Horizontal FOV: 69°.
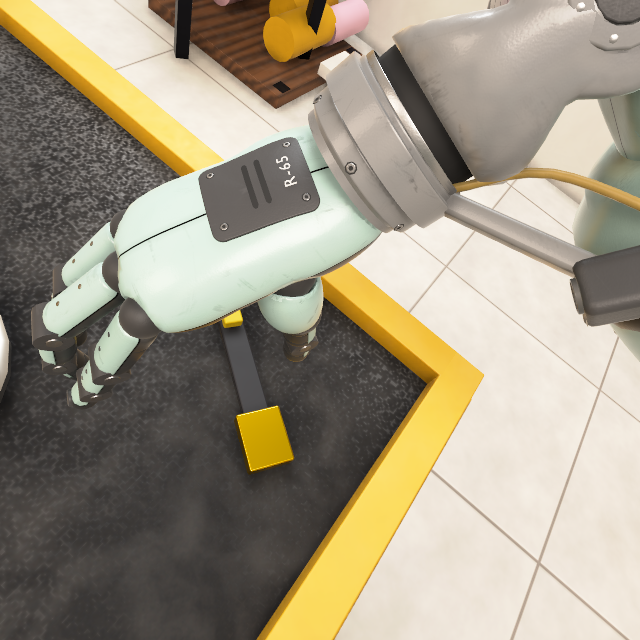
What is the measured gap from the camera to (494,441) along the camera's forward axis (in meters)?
1.208

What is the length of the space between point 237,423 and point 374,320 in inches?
6.94

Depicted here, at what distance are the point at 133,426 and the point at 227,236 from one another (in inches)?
10.89

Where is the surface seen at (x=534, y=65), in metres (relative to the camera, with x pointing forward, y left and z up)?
(0.121, -0.056, 0.067)

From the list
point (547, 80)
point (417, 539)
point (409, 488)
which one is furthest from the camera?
point (417, 539)

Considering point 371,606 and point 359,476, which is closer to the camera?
point 359,476

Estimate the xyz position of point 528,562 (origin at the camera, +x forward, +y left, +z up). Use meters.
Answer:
(1.073, -0.486, -0.566)

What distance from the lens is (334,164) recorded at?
0.502ft

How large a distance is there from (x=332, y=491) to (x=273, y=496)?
5.3 cm

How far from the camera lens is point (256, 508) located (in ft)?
1.239

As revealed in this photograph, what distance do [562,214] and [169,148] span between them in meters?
1.750

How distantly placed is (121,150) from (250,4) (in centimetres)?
164.6

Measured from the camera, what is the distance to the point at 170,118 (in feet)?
1.743

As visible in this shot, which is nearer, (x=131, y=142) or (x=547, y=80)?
(x=547, y=80)

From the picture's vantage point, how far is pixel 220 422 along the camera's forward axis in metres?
0.403

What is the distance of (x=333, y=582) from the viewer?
1.132ft

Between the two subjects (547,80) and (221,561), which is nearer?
(547,80)

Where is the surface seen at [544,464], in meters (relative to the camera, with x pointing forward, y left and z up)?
(1.221, -0.595, -0.383)

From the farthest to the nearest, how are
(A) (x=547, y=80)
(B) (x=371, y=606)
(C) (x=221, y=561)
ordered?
(B) (x=371, y=606) → (C) (x=221, y=561) → (A) (x=547, y=80)

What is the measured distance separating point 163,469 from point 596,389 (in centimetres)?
143.0

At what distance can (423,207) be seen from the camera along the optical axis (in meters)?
0.155

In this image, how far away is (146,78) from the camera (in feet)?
4.870

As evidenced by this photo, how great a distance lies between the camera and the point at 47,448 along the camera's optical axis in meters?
0.353
